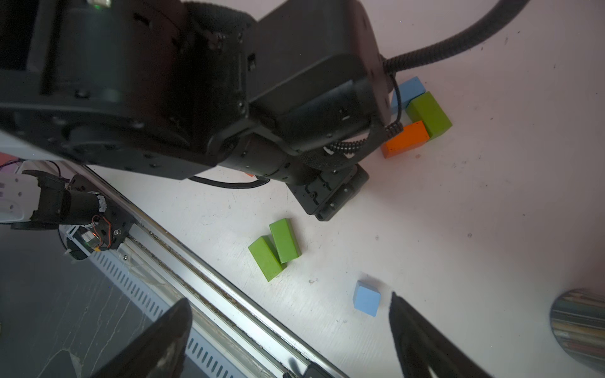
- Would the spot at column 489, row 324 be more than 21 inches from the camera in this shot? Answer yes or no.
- No.
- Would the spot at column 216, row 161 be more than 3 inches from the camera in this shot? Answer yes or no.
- Yes.
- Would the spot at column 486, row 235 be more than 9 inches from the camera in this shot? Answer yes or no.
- Yes.
